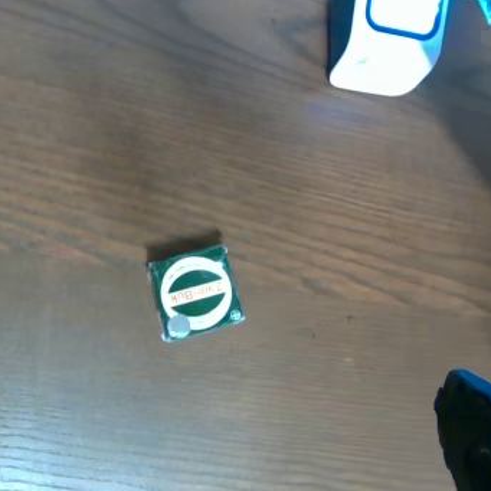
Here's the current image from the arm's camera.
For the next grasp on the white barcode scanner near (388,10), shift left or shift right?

right

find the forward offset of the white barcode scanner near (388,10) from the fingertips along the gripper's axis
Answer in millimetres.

373

